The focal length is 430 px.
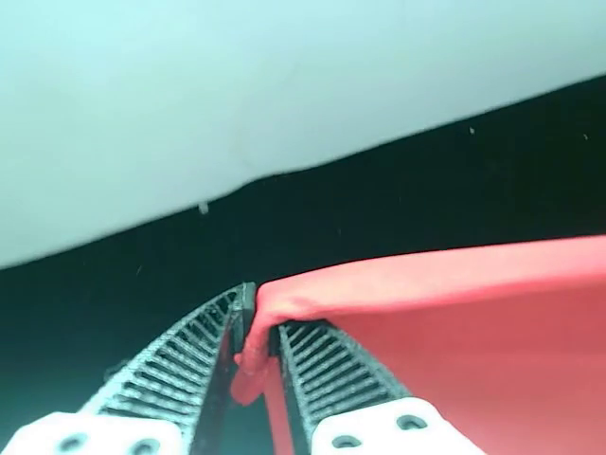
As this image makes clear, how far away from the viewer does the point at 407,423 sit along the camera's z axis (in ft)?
0.25
